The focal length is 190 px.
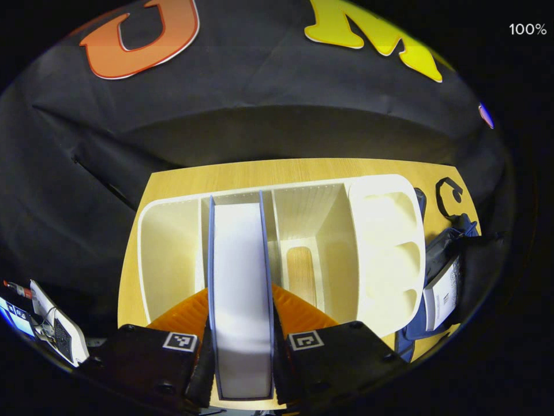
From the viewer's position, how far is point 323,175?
40.1 cm

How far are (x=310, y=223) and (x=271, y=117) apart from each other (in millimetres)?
219

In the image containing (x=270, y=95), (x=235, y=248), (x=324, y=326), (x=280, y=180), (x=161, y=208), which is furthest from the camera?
(x=280, y=180)

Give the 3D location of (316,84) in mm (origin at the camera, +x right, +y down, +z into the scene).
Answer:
(75, -221, 229)

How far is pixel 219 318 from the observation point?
0.092 metres

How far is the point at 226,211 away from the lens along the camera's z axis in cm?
14.3

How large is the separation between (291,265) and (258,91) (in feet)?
1.131

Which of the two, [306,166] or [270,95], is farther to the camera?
[306,166]

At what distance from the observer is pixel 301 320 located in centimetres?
8.7

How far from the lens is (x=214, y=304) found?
9.8cm

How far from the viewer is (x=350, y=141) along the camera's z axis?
33.5cm

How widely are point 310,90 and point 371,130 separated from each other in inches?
5.69

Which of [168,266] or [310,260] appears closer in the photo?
[168,266]

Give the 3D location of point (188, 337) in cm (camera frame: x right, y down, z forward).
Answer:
(-3.6, 6.6, 5.6)

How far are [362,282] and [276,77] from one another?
33.0cm

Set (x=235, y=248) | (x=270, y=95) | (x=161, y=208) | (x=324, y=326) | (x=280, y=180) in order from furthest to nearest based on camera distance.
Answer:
(x=280, y=180), (x=270, y=95), (x=161, y=208), (x=235, y=248), (x=324, y=326)

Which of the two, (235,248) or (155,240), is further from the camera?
(155,240)

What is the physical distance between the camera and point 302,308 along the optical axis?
0.101m

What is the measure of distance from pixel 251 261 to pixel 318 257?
225 millimetres

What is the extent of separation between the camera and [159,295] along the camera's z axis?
0.170 meters

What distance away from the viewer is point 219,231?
132 mm

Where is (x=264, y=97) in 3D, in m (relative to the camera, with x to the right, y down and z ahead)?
(-0.013, -0.212, 0.260)

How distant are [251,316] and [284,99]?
329 mm
